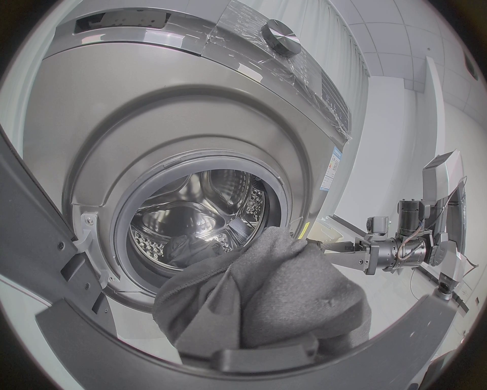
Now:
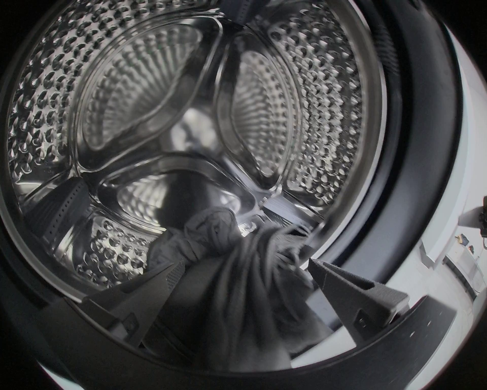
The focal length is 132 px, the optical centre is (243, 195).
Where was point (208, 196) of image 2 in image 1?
[195, 218]
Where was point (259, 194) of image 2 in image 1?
[227, 216]
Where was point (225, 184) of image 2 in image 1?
[206, 212]
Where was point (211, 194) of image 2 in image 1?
[197, 217]
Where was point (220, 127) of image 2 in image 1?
[203, 186]
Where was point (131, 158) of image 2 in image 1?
[156, 201]
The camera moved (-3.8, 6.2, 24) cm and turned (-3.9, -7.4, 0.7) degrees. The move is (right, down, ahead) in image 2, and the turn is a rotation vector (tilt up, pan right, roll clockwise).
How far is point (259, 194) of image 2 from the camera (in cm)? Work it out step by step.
Same point in image 1: (227, 216)
Lens distortion: small
Corrected for the turn = (227, 216) rotated by (3.9, 7.4, -0.7) degrees = (244, 207)
Parallax in x = 244 - 259 = -15 px
Pixels from centre = 244 - 243 = 1 px
Depth = (focal length * move right - pixels from centre * move ahead) / parallax = (132 * (-3.8) - 1 * 24) / (-15) = (-501.6 - 24) / (-15) = -525.6 / (-15) = 35.0 cm
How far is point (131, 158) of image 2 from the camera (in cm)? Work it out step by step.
Same point in image 1: (156, 201)
Lens distortion: too large to triangulate
Estimated depth ≈ 18.6 cm
